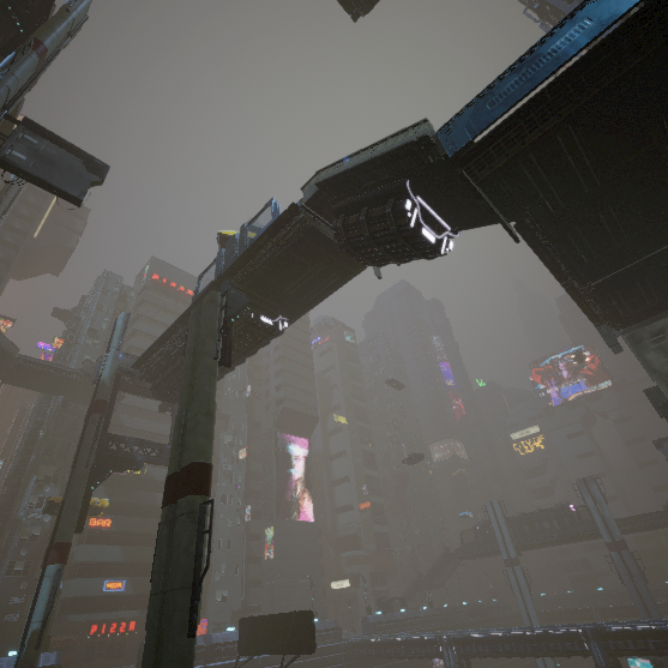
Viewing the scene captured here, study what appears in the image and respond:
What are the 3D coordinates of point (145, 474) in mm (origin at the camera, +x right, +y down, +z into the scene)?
(-23923, 17672, 47626)

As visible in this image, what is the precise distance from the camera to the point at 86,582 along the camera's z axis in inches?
1518

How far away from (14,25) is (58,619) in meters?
48.0

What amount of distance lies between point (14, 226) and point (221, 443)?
43616mm

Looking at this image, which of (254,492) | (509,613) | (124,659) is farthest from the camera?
(509,613)

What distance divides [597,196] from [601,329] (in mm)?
11711

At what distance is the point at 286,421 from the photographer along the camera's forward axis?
2758 inches

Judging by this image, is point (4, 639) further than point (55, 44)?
Yes

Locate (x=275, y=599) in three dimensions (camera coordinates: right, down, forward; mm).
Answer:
(-8417, 37033, 54044)

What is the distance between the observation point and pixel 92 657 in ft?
127

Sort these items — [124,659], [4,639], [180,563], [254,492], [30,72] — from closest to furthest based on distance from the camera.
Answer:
[180,563] → [30,72] → [4,639] → [124,659] → [254,492]

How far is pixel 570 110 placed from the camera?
1124cm

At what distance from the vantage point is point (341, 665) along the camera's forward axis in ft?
146

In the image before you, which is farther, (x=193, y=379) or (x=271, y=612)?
(x=271, y=612)

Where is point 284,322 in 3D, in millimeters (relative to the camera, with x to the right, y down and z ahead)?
(-3022, -745, 22864)

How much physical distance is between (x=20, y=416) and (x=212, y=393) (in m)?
65.9

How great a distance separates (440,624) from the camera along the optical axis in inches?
2380

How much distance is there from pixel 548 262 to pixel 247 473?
5902 cm

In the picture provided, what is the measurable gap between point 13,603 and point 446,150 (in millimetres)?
50881

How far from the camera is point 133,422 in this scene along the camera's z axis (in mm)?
49507

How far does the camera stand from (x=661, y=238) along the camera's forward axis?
16.9 metres

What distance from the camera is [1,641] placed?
34.4 meters

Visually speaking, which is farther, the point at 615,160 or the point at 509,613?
the point at 509,613
